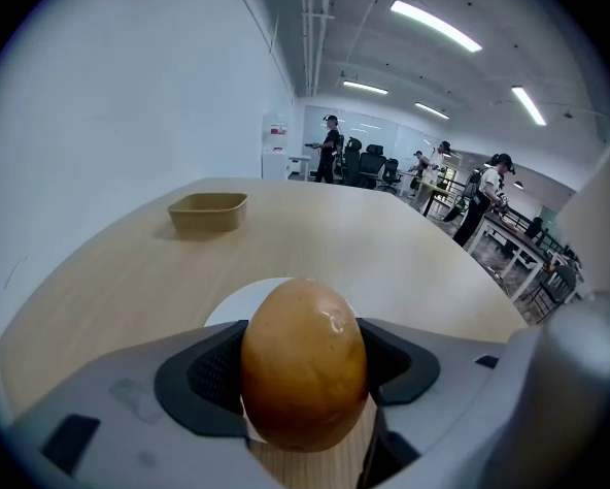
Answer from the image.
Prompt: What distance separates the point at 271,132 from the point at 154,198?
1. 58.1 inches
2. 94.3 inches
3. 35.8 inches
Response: 1.

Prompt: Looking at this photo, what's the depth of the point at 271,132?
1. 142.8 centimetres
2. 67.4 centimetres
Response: 1.

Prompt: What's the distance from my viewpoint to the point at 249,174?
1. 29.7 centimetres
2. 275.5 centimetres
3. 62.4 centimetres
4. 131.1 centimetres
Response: 4.

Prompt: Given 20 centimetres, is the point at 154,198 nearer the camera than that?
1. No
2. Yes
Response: 1.

